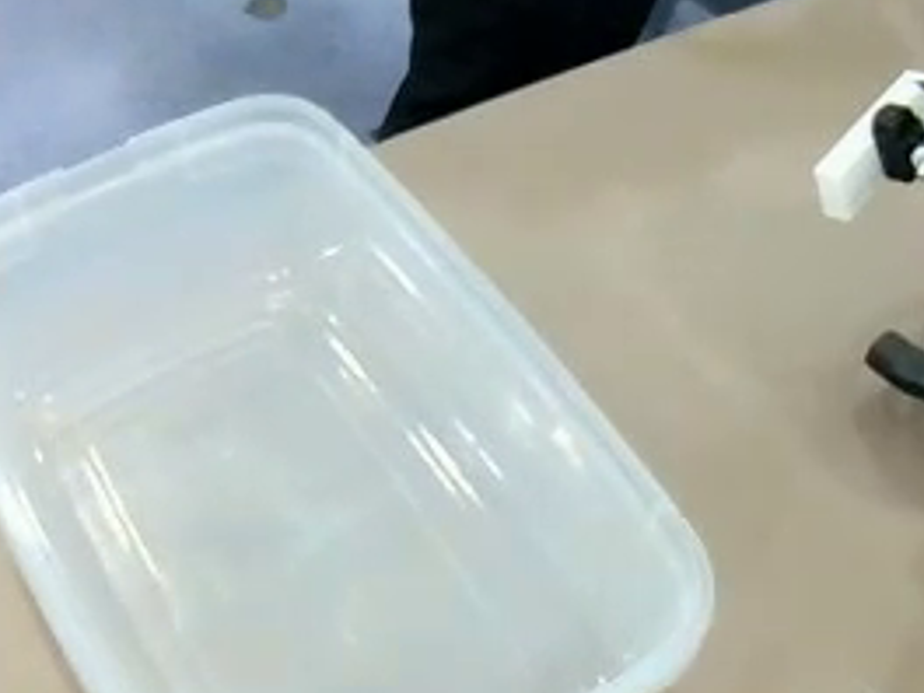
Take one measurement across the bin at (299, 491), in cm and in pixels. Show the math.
Real span ≈ 21.5 cm
Edges: (50, 629), (519, 316)
Span in the image = √((519 - 50)² + (629 - 316)²) = 564 px
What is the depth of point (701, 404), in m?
0.626
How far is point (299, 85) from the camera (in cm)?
205.6
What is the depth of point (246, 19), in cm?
215.3
